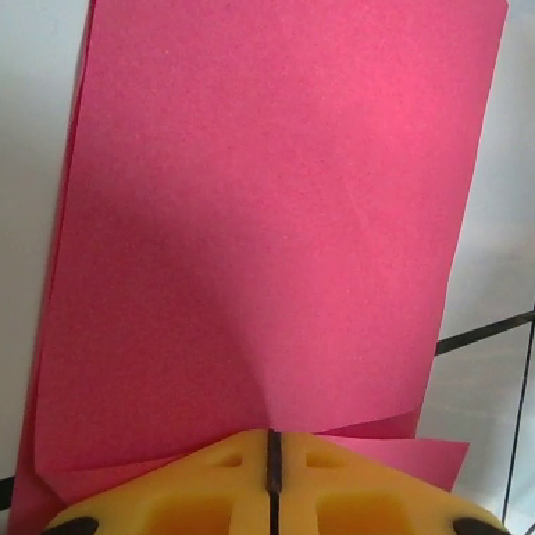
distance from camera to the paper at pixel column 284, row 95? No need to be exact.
9 centimeters
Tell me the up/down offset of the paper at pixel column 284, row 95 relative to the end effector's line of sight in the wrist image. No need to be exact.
6 centimeters up
